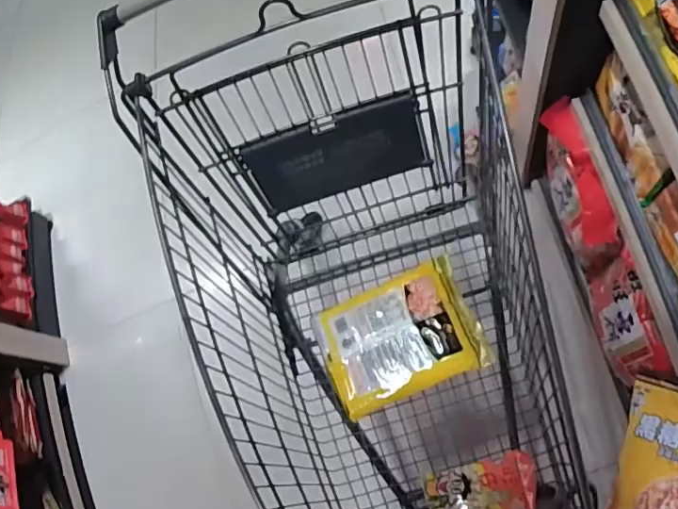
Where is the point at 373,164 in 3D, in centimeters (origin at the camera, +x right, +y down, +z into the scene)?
(4.9, -13.4, 87.1)

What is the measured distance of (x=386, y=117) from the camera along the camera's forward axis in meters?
0.81

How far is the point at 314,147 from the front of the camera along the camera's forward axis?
32.79 inches

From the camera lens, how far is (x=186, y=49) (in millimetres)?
1743

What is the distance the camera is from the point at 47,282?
5.322 ft

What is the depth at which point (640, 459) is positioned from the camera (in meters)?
0.45

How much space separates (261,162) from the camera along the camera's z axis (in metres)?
0.84

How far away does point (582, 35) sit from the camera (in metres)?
0.81

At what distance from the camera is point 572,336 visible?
4.246 feet

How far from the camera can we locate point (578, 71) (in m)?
0.91
